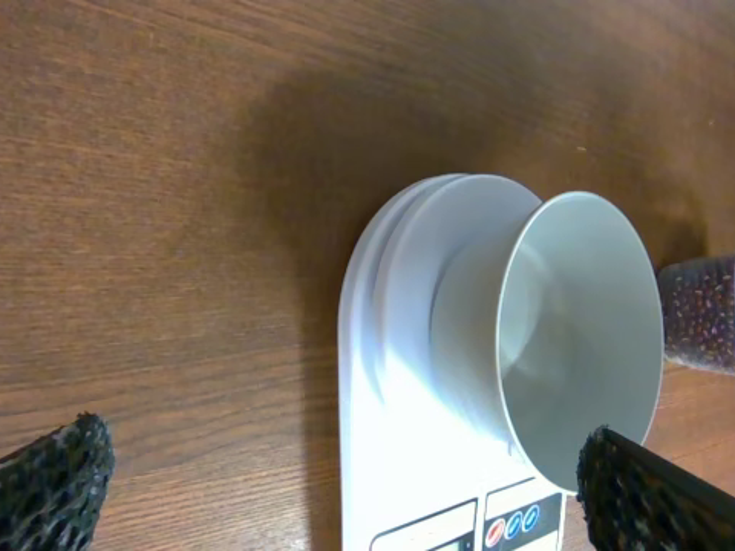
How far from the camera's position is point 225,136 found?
0.671 ft

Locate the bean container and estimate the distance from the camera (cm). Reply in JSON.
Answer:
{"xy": [702, 312], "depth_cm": 37.0}

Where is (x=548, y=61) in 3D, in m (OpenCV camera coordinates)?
(0.125, -0.147, 0.344)

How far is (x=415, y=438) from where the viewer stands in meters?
0.22

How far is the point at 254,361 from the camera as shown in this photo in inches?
8.12

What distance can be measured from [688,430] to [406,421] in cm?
35.2

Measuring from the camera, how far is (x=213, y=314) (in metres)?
0.20

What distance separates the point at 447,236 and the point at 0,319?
0.553 feet

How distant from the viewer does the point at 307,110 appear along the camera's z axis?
0.23 m

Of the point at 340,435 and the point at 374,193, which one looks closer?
the point at 340,435

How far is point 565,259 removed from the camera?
0.804 feet

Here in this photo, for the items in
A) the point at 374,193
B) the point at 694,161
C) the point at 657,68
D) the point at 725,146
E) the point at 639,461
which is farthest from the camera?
the point at 725,146

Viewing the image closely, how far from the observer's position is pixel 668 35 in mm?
458

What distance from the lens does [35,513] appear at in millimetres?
76

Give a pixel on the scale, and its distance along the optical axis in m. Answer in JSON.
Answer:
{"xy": [398, 381], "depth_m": 0.206}

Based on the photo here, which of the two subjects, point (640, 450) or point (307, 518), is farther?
point (307, 518)

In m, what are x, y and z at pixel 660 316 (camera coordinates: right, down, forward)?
(0.136, 0.019, 0.233)

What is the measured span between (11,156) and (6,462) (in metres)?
0.13

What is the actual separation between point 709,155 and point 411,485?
18.62 inches
